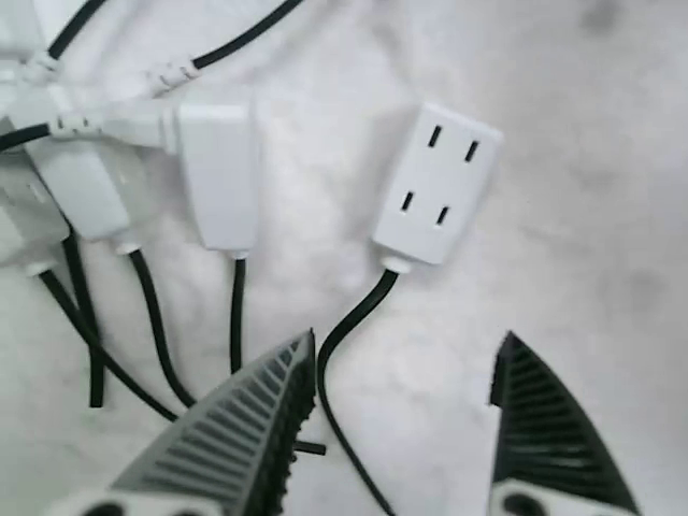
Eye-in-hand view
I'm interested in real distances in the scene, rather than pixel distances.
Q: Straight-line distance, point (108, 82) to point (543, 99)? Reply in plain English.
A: distance from point (108, 82) to point (543, 99) is roughly 5.9 inches
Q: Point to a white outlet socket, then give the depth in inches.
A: (435, 183), 6.1 inches
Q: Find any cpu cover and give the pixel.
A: I can't spot any cpu cover.
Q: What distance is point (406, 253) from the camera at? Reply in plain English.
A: Point (406, 253) lies at roughly 6.4 inches from the camera.
